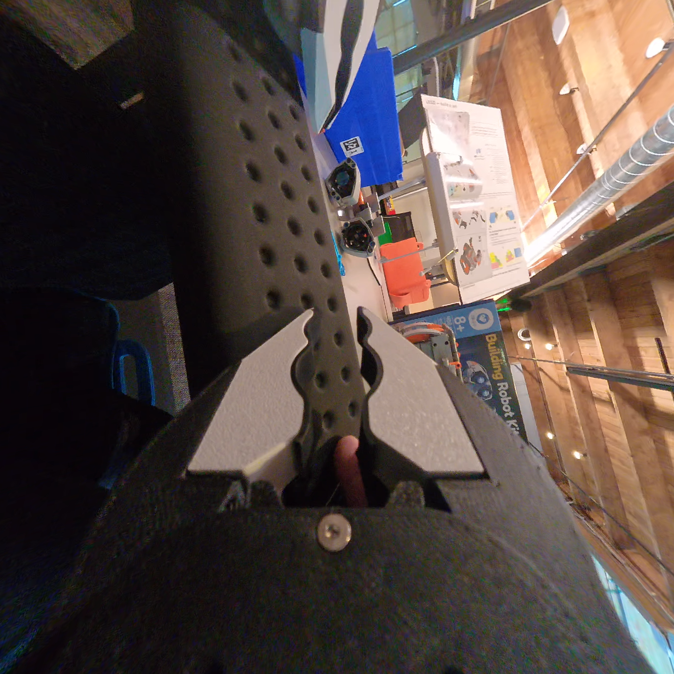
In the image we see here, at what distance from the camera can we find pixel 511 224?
71.9 centimetres

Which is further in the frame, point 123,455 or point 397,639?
point 123,455

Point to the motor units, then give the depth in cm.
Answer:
(355, 237), 33.9 cm

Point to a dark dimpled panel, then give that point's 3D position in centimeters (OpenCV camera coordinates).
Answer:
(255, 182), at (-4.0, -7.6, 13.9)

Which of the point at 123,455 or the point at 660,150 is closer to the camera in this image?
the point at 123,455

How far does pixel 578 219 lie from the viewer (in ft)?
10.24

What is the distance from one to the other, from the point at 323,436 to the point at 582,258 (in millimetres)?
4509

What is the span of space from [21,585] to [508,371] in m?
0.65

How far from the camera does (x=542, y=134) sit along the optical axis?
4248 mm

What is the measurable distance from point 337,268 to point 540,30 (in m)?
6.71

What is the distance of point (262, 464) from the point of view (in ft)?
0.21

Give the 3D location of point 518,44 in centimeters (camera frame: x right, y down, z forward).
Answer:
(280.7, -452.9, 437.7)

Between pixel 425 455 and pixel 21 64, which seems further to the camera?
pixel 21 64

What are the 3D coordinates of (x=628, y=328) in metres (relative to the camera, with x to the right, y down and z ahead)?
(3.883, -0.119, 3.766)

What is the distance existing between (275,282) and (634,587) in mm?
6936

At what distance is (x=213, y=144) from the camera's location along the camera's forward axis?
12.3 centimetres

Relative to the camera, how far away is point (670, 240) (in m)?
2.81

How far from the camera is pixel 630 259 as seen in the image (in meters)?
3.49

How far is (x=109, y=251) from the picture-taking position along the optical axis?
0.724 feet
